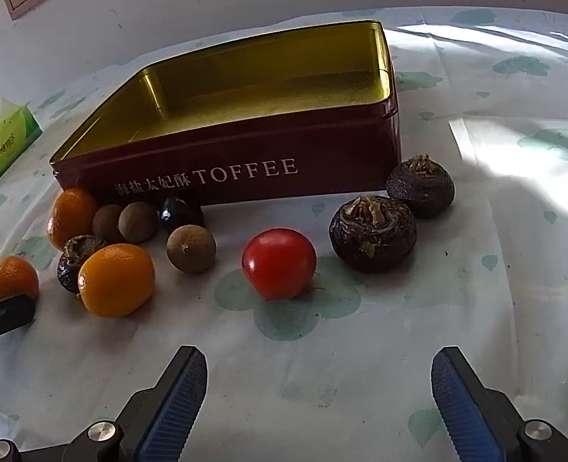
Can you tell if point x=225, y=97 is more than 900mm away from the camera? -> Nope
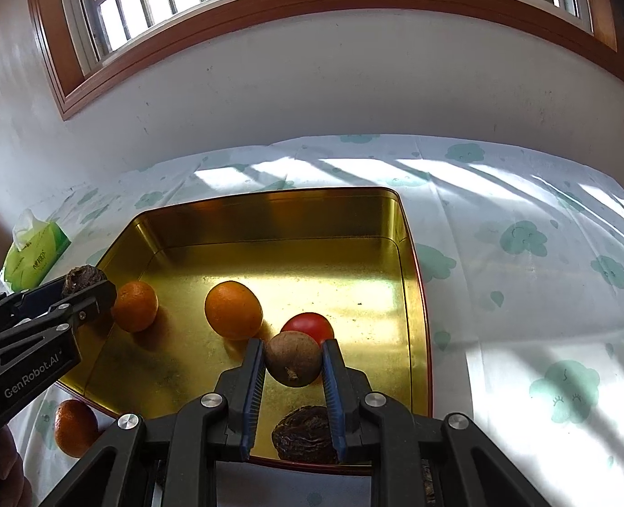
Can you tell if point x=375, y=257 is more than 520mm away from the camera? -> Nope
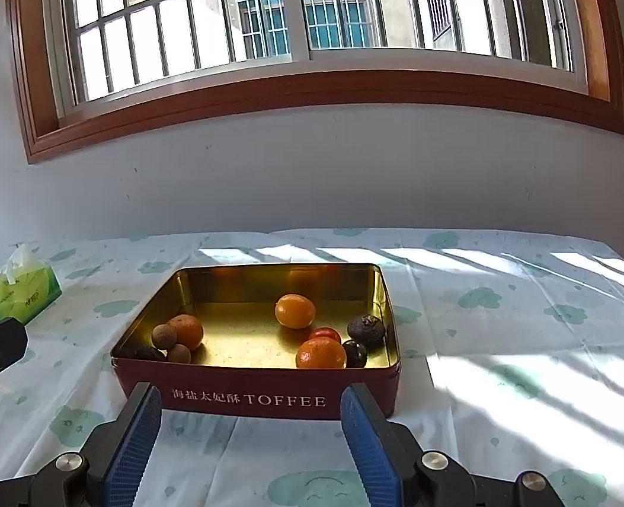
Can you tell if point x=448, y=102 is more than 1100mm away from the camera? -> Nope
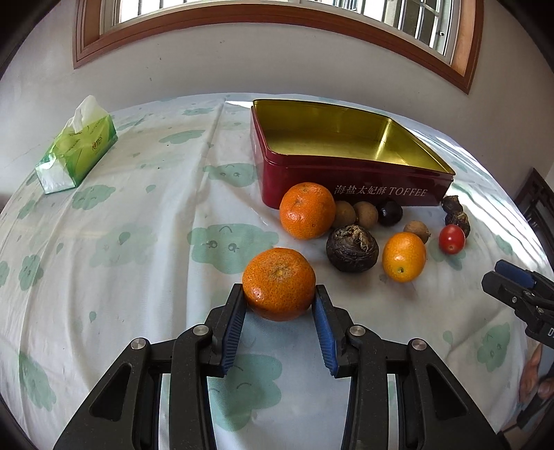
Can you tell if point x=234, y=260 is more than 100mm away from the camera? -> Yep
